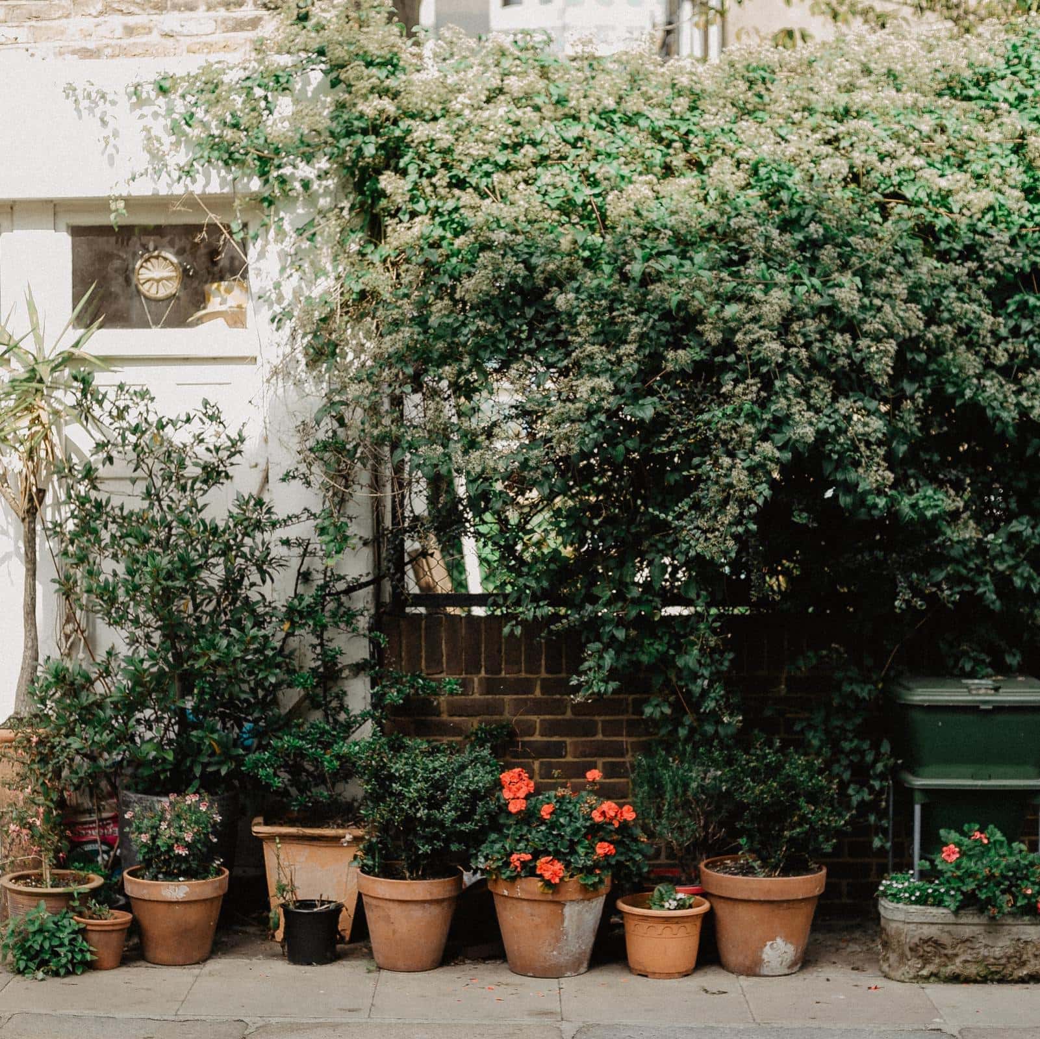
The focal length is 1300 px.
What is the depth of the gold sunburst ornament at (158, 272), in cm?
646.5
